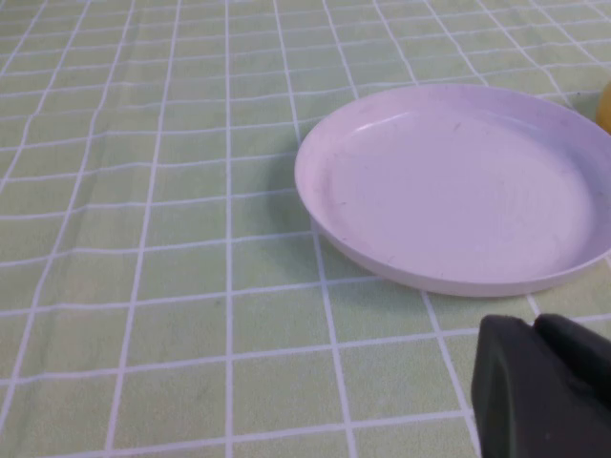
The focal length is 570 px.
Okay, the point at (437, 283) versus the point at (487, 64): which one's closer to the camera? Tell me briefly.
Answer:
The point at (437, 283).
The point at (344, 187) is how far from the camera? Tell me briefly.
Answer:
I'd say 346 mm.
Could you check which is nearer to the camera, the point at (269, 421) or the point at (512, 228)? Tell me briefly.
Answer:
Should be the point at (269, 421).
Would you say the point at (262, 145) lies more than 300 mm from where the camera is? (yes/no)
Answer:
yes
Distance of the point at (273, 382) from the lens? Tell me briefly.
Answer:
Somewhere near 252 mm.
